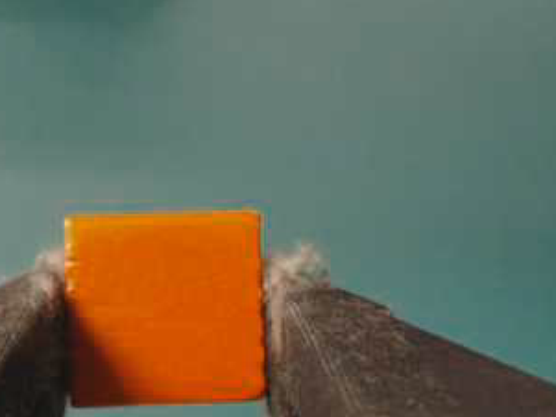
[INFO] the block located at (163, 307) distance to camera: 15.4 centimetres.
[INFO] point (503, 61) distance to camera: 38.5 centimetres.
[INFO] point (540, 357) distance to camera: 34.5 centimetres.
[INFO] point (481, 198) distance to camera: 36.4 centimetres.
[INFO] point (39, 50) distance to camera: 36.1 centimetres.
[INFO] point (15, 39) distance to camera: 36.1 centimetres.
